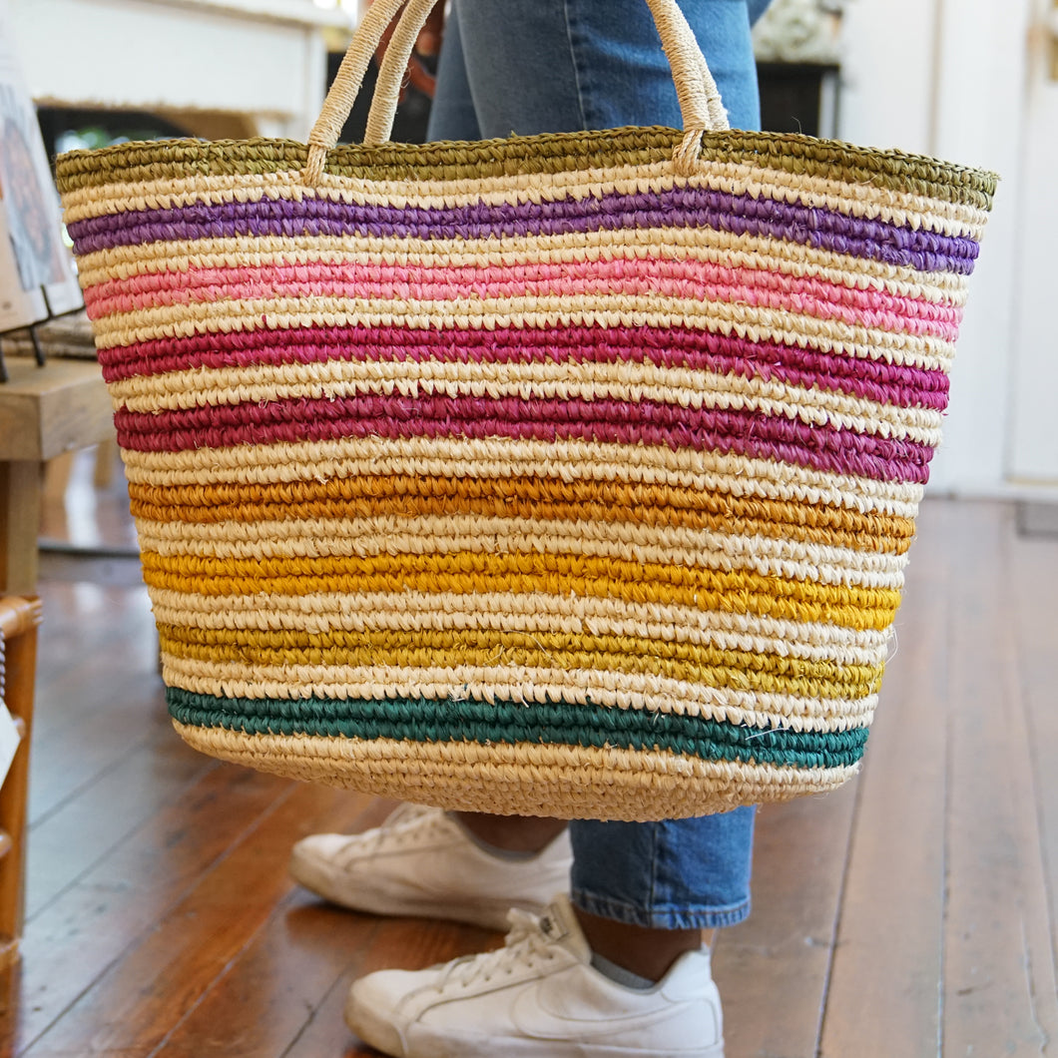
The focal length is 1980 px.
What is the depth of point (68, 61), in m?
1.914
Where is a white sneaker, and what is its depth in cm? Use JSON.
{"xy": [427, 869], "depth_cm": 169.7}
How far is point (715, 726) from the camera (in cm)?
116.5
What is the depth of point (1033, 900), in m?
1.787
